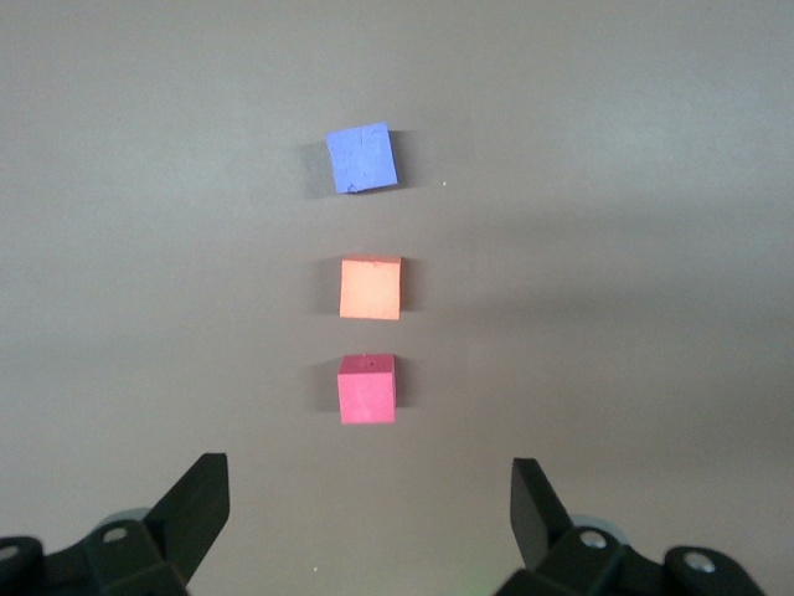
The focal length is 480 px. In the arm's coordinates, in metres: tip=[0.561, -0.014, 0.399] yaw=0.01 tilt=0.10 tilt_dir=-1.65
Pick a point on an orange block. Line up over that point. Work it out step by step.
Orange block: pixel (370, 278)
Spot straight below the gripper: (393, 301)
Error right in the picture ≈ -0.024 m
Error up in the picture ≈ 0.025 m
Picture right, in the arm's axes = (cos(yaw), sin(yaw)) = (cos(0.01), sin(0.01)) = (1.000, 0.010)
Picture up, in the arm's axes = (-sin(yaw), cos(yaw)) = (-0.010, 1.000)
Move = error right × picture right + error up × picture up = -0.024 × (1.000, 0.010) + 0.025 × (-0.010, 1.000) = (-0.024, 0.025) m
New position = tip + move = (0.561, -0.014) + (-0.024, 0.025) = (0.537, 0.011) m
Distance to move = √((-0.024)² + 0.025²) = 0.035 m
Lined up to begin with (within 0.02 m)? 0.035 ≥ 0.02, so no
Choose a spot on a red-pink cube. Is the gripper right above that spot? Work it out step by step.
Red-pink cube: pixel (367, 396)
Spot straight below the gripper: (393, 301)
Error right in the picture ≈ -0.032 m
Error up in the picture ≈ -0.107 m
Picture right, in the arm's axes = (cos(yaw), sin(yaw)) = (cos(0.01), sin(0.01)) = (1.000, 0.010)
Picture up, in the arm's axes = (-sin(yaw), cos(yaw)) = (-0.010, 1.000)
Move = error right × picture right + error up × picture up = -0.032 × (1.000, 0.010) + (-0.107) × (-0.010, 1.000) = (-0.031, -0.107) m
New position = tip + move = (0.561, -0.014) + (-0.031, -0.107) = (0.530, -0.121) m
Distance to move = √((-0.031)² + (-0.107)²) = 0.111 m
Lined up (within 0.02 m)? 0.111 ≥ 0.02, so no
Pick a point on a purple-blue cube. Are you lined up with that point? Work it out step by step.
Purple-blue cube: pixel (362, 162)
Spot straight below the gripper: (393, 301)
Error right in the picture ≈ -0.027 m
Error up in the picture ≈ 0.141 m
Picture right, in the arm's axes = (cos(yaw), sin(yaw)) = (cos(0.01), sin(0.01)) = (1.000, 0.010)
Picture up, in the arm's axes = (-sin(yaw), cos(yaw)) = (-0.010, 1.000)
Move = error right × picture right + error up × picture up = -0.027 × (1.000, 0.010) + 0.141 × (-0.010, 1.000) = (-0.028, 0.141) m
New position = tip + move = (0.561, -0.014) + (-0.028, 0.141) = (0.533, 0.127) m
Distance to move = √((-0.028)² + 0.141²) = 0.144 m
Lined up (within 0.02 m)? 0.144 ≥ 0.02, so no
